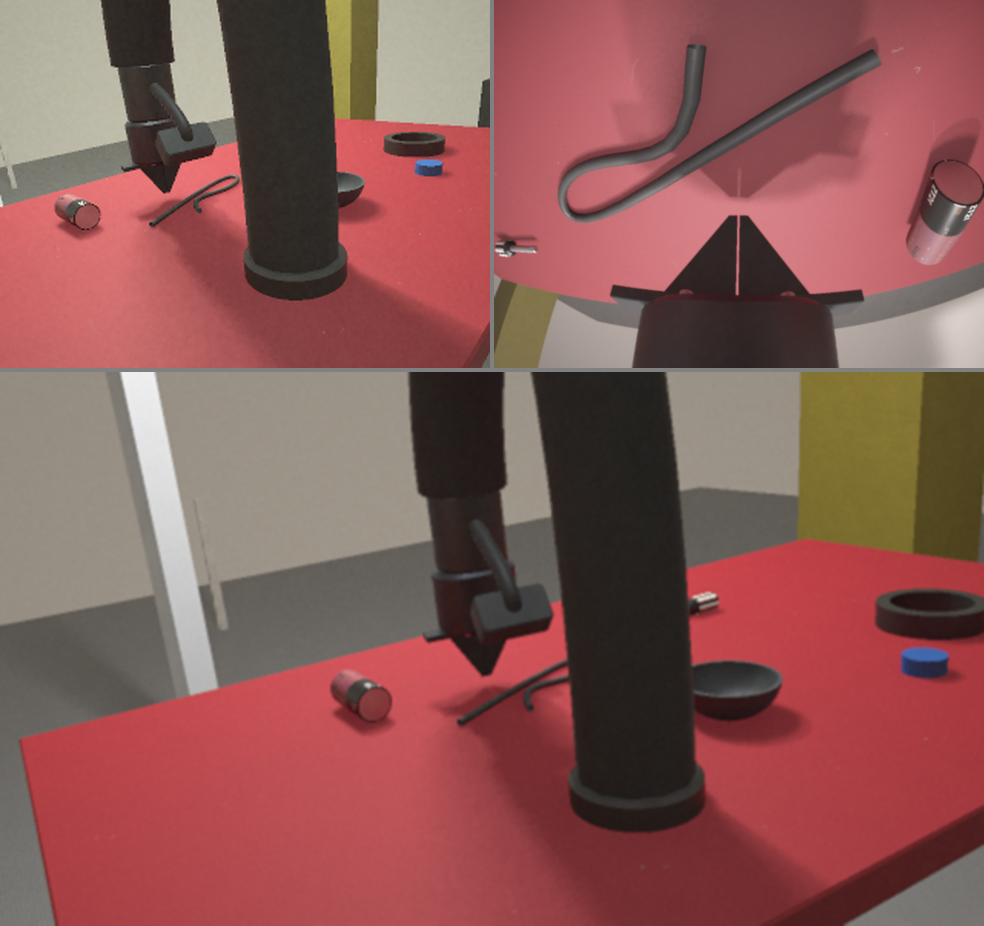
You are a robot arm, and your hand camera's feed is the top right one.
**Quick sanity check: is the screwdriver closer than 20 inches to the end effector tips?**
yes

